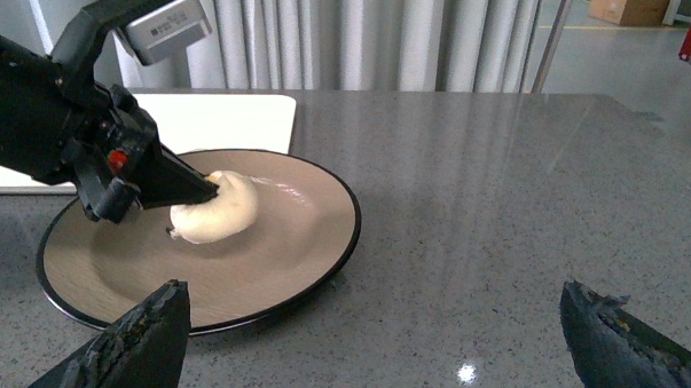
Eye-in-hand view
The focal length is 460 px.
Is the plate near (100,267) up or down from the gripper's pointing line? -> down
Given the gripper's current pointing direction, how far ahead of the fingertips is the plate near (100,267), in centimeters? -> 16.2
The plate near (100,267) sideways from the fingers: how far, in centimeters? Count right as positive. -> -16.1
